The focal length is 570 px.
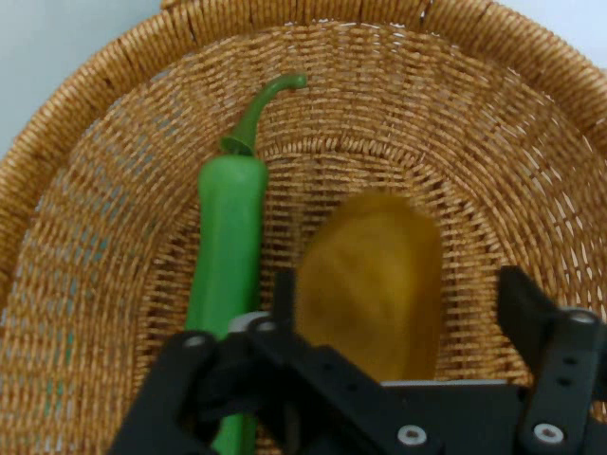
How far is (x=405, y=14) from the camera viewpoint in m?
0.246

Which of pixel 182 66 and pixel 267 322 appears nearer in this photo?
pixel 267 322

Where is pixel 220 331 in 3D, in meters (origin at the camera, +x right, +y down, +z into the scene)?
(-0.035, 0.044, 0.241)

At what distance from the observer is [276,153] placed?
0.939 feet

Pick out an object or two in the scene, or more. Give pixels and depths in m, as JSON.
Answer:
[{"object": "long green chili", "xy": [229, 247], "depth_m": 0.252}]

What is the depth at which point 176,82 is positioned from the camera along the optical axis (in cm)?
26.5

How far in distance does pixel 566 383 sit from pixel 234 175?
17.6 cm

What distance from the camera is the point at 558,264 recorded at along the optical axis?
24.2cm

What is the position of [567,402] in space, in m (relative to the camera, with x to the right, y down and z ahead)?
(0.046, 0.031, 0.102)

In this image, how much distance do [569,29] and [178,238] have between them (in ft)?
0.748

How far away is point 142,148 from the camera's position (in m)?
0.267

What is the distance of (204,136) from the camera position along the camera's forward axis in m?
0.278

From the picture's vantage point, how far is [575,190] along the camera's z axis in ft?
0.762

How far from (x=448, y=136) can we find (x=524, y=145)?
1.33 inches

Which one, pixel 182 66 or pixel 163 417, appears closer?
pixel 163 417

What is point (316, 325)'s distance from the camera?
222 mm

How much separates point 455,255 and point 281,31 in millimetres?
130
